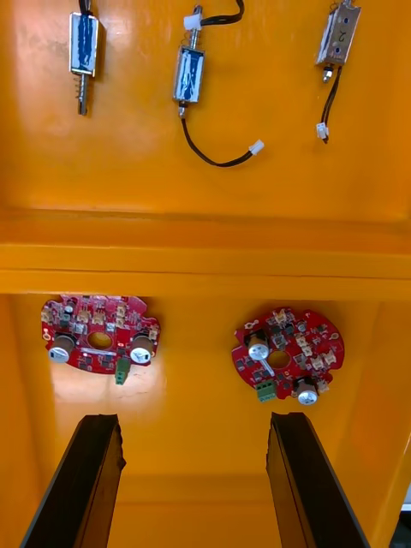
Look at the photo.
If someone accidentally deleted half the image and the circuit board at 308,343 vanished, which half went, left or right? right
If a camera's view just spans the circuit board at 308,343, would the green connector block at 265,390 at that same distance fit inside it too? yes
